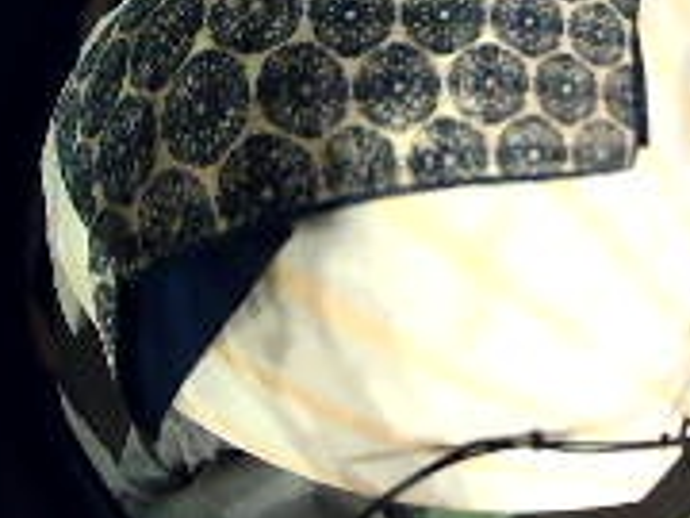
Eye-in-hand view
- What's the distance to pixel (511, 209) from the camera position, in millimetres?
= 151
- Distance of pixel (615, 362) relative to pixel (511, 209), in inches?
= 6.2
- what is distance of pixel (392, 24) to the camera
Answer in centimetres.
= 12.4
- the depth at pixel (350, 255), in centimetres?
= 17.0
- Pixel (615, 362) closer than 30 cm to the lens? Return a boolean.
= True
